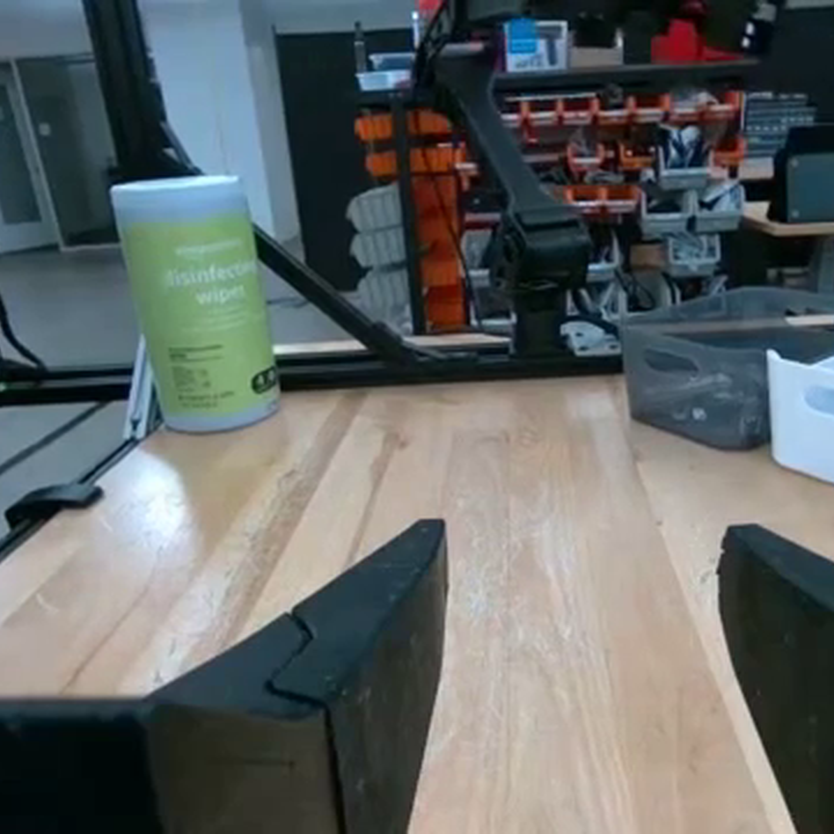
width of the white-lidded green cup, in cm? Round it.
10 centimetres
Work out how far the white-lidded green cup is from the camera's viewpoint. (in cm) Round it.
The white-lidded green cup sits about 58 centimetres away.
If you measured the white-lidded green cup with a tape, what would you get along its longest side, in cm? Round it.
That's around 21 centimetres.
